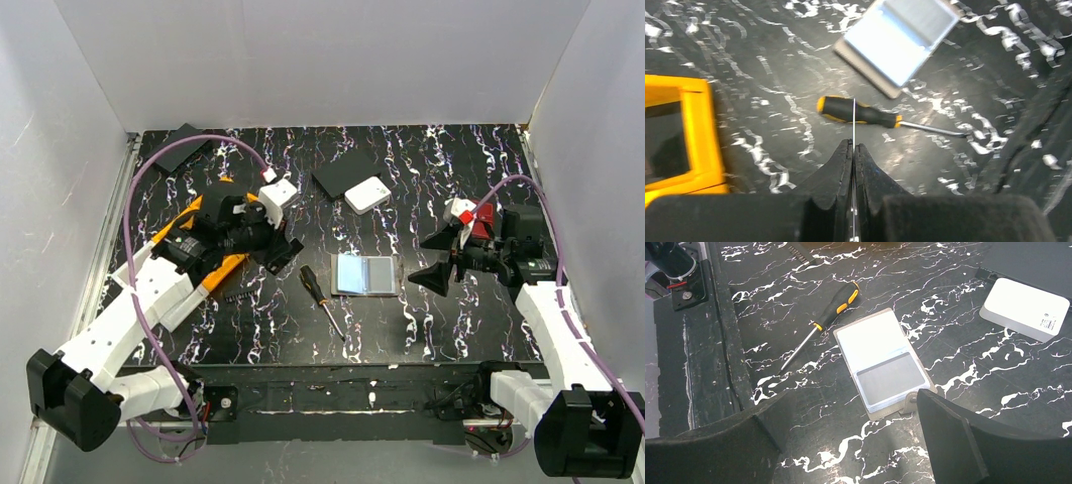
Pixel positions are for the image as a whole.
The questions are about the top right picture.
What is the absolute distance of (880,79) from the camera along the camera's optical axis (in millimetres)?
342

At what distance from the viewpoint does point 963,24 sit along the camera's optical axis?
1.215 ft

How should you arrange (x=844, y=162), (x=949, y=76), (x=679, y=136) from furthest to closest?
(x=949, y=76), (x=679, y=136), (x=844, y=162)

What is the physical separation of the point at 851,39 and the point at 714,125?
19.8cm

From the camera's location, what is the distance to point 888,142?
1.147 feet

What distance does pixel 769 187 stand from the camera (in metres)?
0.330

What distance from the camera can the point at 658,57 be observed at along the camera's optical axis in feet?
1.064

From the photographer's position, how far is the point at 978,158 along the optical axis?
1.187ft

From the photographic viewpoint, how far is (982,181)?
362 millimetres

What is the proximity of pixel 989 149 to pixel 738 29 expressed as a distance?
0.367 meters

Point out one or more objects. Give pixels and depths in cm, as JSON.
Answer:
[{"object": "yellow case", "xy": [656, 137], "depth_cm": 31.6}]

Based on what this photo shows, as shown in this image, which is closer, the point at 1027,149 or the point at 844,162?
the point at 844,162

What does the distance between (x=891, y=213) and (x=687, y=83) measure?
0.318m

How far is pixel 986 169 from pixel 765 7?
0.363 meters

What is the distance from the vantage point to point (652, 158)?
314 millimetres

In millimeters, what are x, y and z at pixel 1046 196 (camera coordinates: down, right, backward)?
(105, 261, -370)

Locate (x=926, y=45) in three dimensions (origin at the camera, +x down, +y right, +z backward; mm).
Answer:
(-99, 90, -349)
